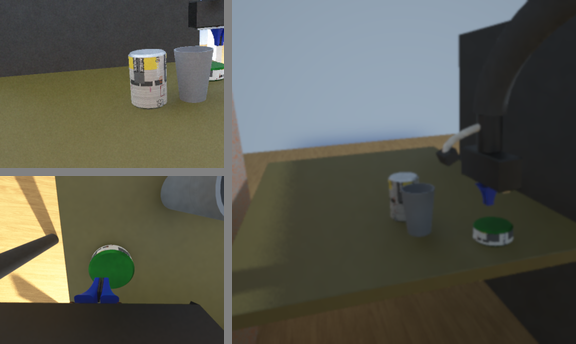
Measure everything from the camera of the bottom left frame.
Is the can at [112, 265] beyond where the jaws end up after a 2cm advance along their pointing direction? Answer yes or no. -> Yes
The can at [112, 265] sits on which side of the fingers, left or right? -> I'm going with right.
